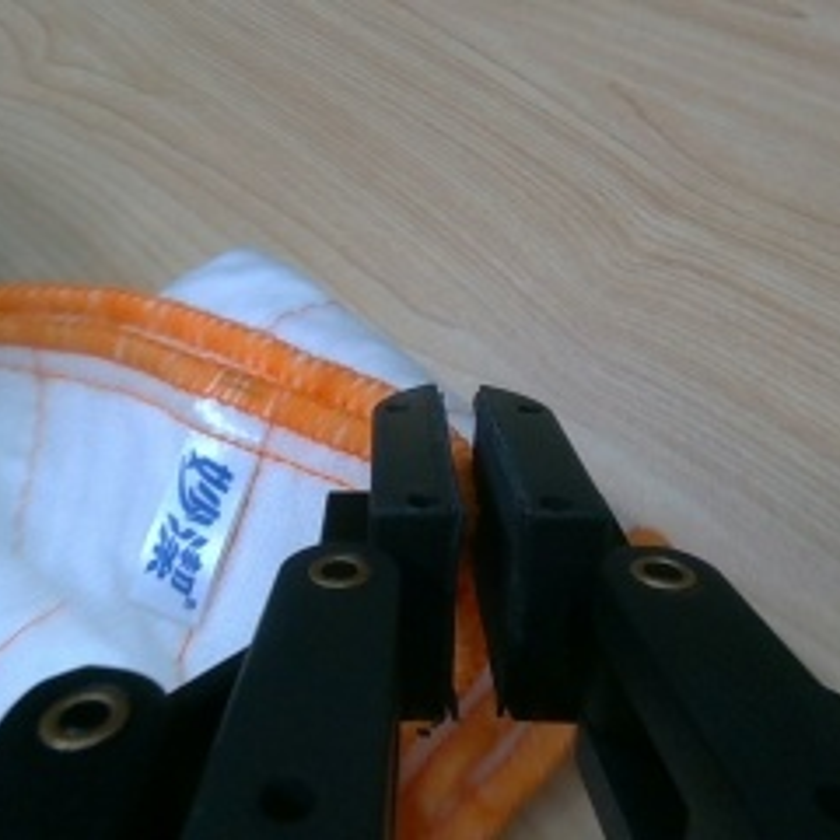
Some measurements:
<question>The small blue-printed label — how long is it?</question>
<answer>3.2 cm</answer>
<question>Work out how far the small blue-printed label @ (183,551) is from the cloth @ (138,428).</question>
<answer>2.4 cm</answer>
